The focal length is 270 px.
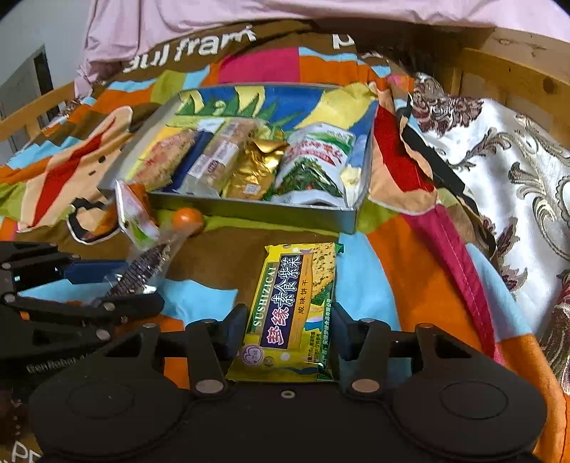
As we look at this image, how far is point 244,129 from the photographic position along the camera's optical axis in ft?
0.981

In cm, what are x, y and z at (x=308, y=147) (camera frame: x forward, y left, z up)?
(26.4, -2.0, 10.2)

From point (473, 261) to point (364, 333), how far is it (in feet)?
0.264

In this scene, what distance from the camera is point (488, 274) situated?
0.107 meters

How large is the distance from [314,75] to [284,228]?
0.992 ft

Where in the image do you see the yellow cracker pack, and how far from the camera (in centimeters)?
(292, 310), 13.4 centimeters

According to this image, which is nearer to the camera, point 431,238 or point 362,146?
point 431,238

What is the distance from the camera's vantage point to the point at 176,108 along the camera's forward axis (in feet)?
1.312

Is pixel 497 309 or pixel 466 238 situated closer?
pixel 497 309

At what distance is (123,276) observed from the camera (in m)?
0.155

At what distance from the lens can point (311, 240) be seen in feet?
0.708

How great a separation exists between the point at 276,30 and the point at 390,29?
0.341 meters

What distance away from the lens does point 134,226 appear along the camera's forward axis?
0.226 metres

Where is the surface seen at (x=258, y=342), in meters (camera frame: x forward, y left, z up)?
(0.125, 0.015, -0.048)

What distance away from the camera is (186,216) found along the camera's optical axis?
23.5 cm

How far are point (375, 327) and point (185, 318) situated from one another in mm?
134

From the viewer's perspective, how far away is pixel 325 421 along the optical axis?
0.149ft

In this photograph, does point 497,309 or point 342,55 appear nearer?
point 497,309
